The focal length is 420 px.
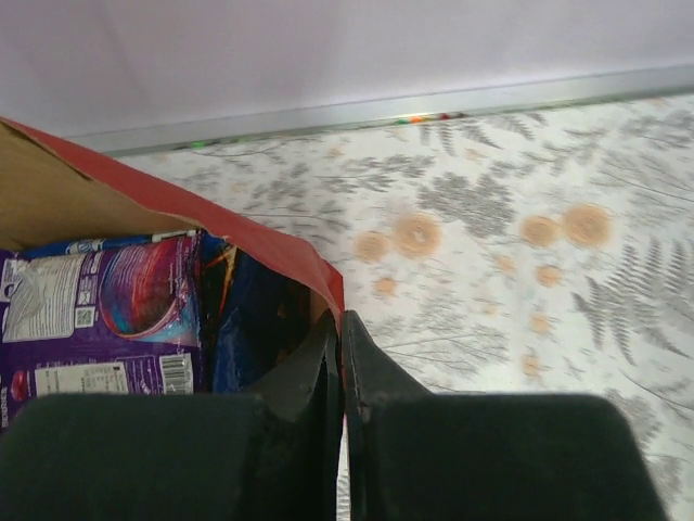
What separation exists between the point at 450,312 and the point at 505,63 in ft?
0.759

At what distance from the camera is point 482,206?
0.373 meters

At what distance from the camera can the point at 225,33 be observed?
0.317m

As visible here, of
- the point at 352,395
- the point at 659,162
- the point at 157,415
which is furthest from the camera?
the point at 659,162

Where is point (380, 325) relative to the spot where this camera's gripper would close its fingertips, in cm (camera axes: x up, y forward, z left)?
(-3.1, 21.0, -2.9)

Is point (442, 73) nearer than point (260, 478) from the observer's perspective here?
No

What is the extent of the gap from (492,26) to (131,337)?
341 mm

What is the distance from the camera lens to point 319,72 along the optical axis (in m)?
0.373

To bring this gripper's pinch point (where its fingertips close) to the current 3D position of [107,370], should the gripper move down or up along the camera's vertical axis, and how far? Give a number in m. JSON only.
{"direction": "down", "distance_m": 0.021}

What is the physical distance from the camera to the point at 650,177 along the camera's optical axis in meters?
0.366

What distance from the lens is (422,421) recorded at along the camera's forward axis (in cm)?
3.3

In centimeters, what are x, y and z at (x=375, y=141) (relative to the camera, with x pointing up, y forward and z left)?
(11.7, 39.5, -2.4)

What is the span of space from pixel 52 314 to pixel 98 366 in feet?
0.097

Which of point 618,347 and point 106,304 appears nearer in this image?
point 106,304

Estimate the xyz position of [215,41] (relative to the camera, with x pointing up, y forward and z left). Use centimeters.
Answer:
(17.5, 32.5, 10.5)

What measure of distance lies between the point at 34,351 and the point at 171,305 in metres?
0.057

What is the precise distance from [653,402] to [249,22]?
1.398 feet

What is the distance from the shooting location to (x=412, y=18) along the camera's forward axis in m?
0.319

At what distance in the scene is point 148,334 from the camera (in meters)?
0.162

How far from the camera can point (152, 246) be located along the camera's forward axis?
0.564 feet

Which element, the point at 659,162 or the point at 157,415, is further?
the point at 659,162

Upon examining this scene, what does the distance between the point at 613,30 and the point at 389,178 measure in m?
0.222

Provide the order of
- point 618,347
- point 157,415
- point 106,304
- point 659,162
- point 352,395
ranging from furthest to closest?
point 659,162
point 618,347
point 106,304
point 352,395
point 157,415

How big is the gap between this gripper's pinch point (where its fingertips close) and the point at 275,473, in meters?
0.103

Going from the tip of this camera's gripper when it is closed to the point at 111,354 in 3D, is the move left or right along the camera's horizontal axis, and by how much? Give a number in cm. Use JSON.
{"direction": "left", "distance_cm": 8.9}

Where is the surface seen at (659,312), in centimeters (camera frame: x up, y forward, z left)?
(-3.7, 34.2, -25.5)

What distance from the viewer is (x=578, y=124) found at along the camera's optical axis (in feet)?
1.252
